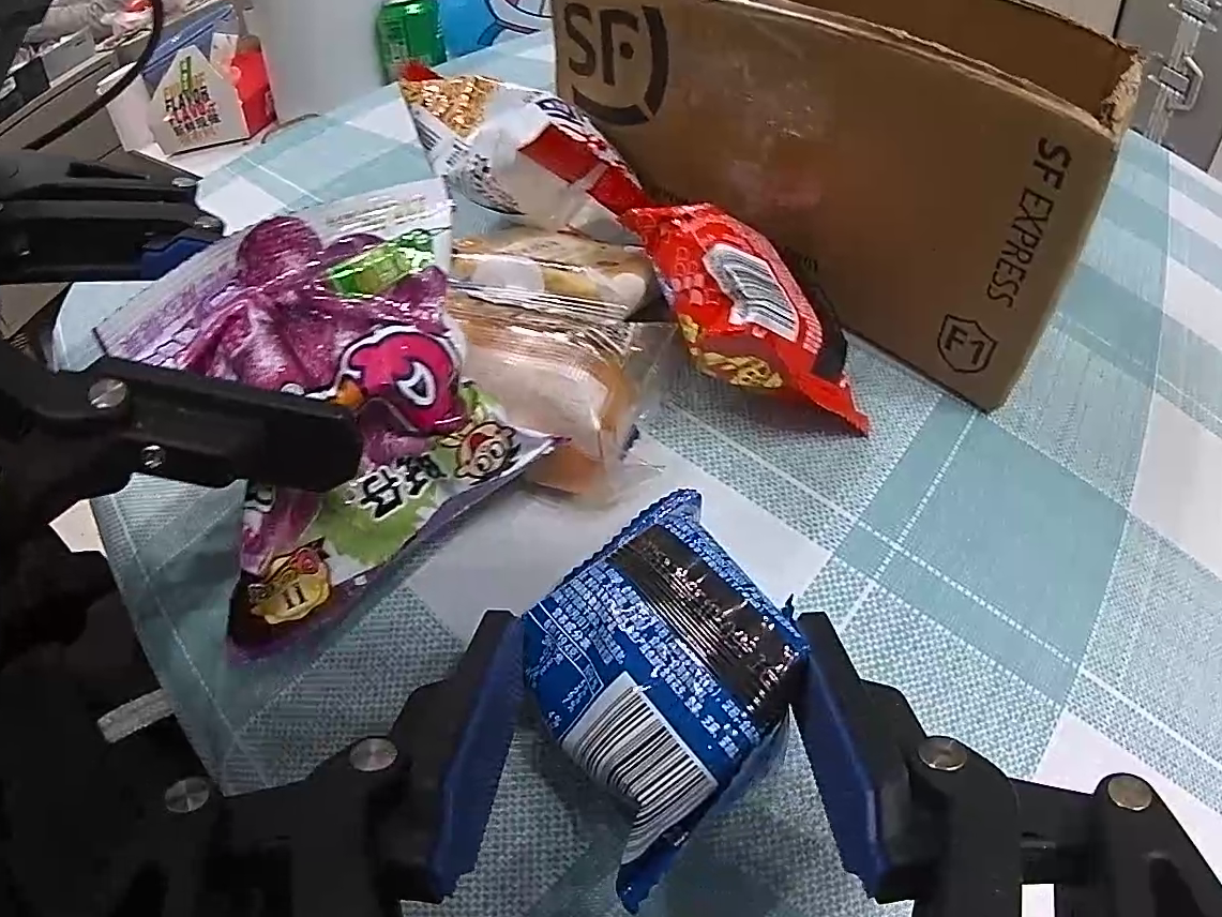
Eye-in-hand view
(1) If the robot picked up the blue packet at (663, 666) and carried it to the red snack packet at (752, 328), would that object end up farther from the camera or closer to it than where it started?
Solution: Farther
(2) Considering only the image's vertical axis, to reach the blue packet at (663, 666), which way does the red snack packet at (752, 328) need to move?
Solution: Down
(3) The gripper's maximum opening is 90 mm. Is the blue packet at (663, 666) narrow enough to go between the fingers?
Solution: Yes
